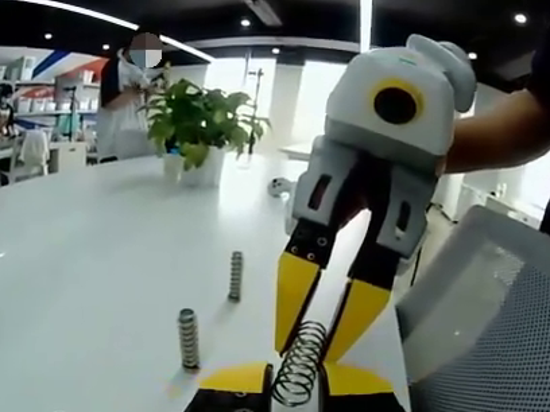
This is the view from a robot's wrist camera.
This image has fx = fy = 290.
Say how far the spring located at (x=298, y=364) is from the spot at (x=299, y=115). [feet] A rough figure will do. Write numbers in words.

sixteen feet

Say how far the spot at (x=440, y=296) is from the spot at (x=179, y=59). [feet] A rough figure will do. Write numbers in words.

twenty feet

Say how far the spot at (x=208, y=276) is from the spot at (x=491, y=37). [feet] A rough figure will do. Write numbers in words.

fifteen feet

